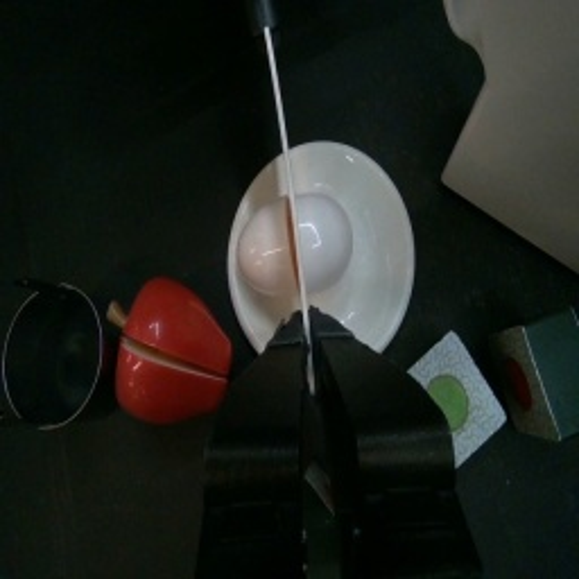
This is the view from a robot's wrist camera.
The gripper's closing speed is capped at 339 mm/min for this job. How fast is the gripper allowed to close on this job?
It is allowed to close at up to 339 mm/min.
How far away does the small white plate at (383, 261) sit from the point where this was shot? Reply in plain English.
The distance between the lens and the small white plate at (383, 261) is 194 mm.
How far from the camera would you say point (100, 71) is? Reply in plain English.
In this image, the depth of point (100, 71) is roughly 263 mm.
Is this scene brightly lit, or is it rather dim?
It is rather dim, with a dark surface and a few shiny highlights on the objects.
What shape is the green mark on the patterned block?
Roughly round
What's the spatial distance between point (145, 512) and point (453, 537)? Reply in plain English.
The direct distance between point (145, 512) and point (453, 537) works out to 185 mm.
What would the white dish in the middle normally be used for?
It would normally be used for holding or serving food.
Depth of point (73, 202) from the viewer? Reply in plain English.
From the lens, point (73, 202) is about 247 mm away.
